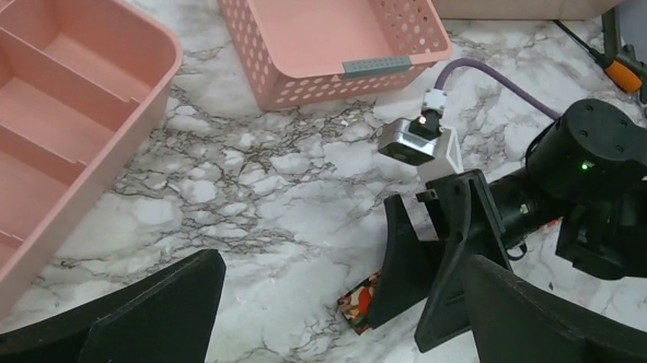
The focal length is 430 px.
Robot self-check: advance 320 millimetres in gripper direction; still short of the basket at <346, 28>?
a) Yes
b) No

a

